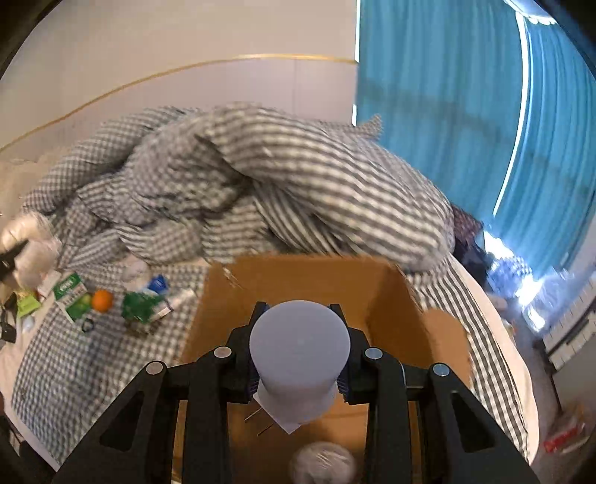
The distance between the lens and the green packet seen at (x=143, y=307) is 38 centimetres.
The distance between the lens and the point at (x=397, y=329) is 26 centimetres.
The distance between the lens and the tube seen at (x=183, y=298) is 41 centimetres.
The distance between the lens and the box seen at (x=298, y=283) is 32 centimetres.
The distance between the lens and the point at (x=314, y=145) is 29 centimetres.
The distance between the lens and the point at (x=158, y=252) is 48 centimetres.
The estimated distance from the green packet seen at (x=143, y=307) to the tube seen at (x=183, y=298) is 9 centimetres.
